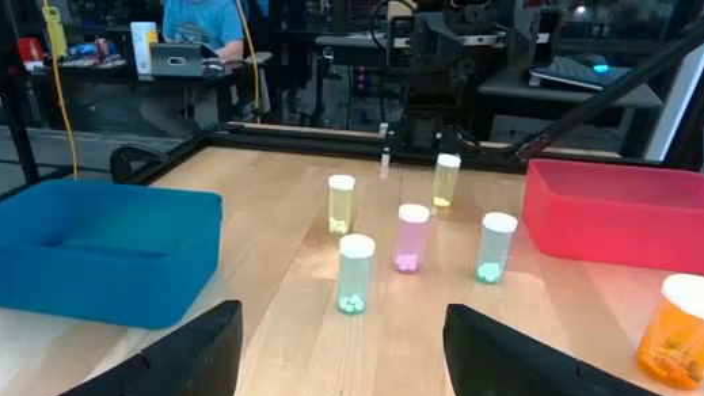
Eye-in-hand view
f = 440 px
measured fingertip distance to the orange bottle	11.7 inches
